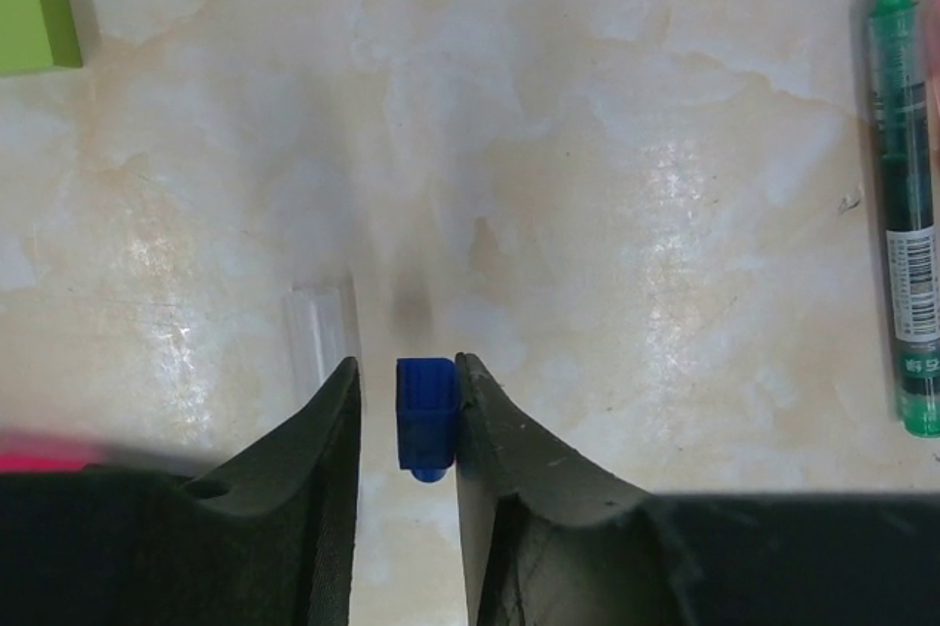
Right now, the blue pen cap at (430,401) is 27 mm from the gripper tips.
